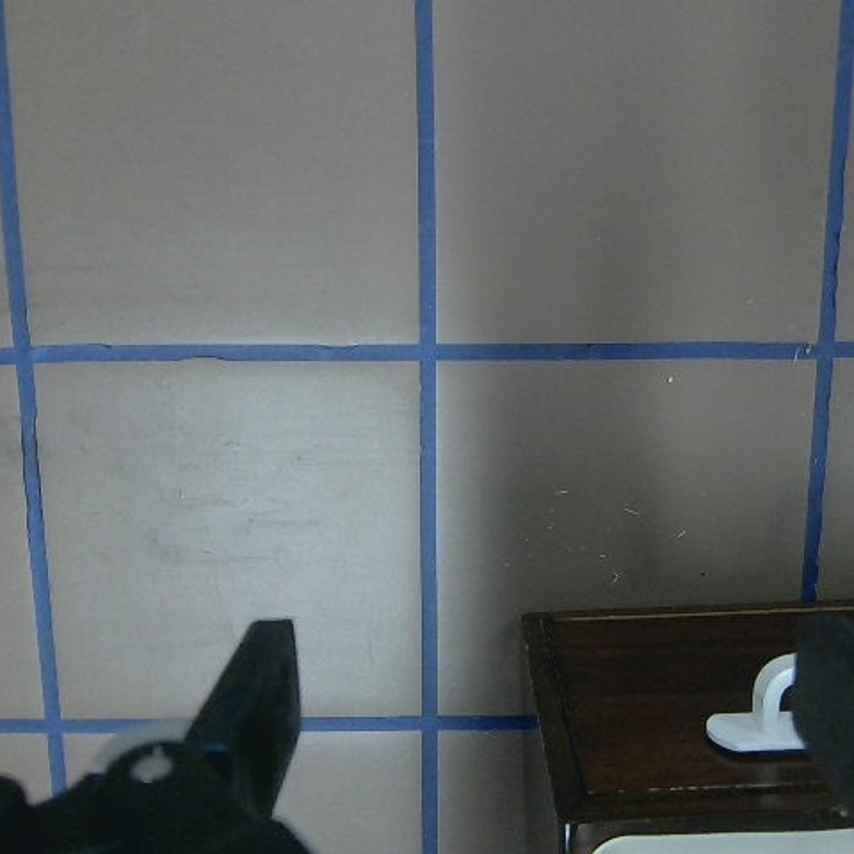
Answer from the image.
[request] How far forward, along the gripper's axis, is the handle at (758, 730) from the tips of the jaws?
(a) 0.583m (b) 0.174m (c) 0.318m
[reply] (b)
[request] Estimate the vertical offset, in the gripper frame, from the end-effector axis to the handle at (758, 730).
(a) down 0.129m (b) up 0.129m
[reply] (a)
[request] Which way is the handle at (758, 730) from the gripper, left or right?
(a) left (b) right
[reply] (b)
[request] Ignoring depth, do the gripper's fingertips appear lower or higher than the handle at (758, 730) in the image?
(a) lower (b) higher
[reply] (b)
